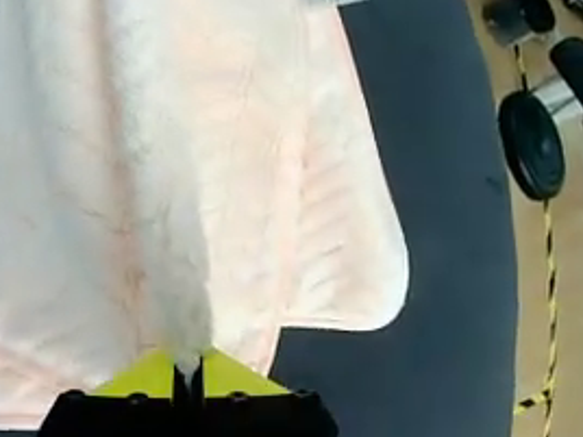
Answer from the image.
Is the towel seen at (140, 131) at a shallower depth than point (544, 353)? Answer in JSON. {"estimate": true}
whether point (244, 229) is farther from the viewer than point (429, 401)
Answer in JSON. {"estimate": false}
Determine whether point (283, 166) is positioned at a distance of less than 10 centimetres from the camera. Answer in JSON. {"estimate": false}
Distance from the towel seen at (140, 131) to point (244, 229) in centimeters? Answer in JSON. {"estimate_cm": 13.4}
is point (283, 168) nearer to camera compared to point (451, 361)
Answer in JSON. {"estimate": true}
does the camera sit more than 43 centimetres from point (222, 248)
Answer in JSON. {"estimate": false}
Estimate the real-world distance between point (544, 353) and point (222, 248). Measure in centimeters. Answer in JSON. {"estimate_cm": 180.5}
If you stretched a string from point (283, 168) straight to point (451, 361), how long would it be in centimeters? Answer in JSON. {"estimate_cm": 19.2}
